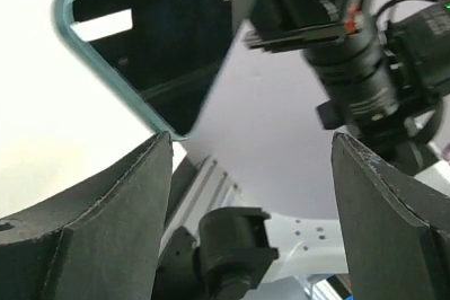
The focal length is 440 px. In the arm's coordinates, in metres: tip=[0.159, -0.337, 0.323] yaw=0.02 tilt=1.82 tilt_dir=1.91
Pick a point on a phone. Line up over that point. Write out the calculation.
Phone: pixel (155, 8)
Going straight down, the gripper lands: below the image
Gap right in the image ≈ -0.051 m
Gap up in the image ≈ 0.035 m
Image right, in the arm's axes = (cos(yaw), sin(yaw)) = (cos(0.02), sin(0.02)) = (1.000, 0.020)
Image up, in the arm's axes = (-sin(yaw), cos(yaw)) = (-0.020, 1.000)
Move = gap right * image right + gap up * image up = -0.051 * (1.000, 0.020) + 0.035 * (-0.020, 1.000) = (-0.052, 0.034) m
Target = tip + move = (0.159, -0.337) + (-0.052, 0.034) = (0.107, -0.303) m
Length of the move = sqrt((-0.052)^2 + 0.034^2) = 0.062 m
Lined up before the move (within 0.02 m)? 0.062 >= 0.02, so no
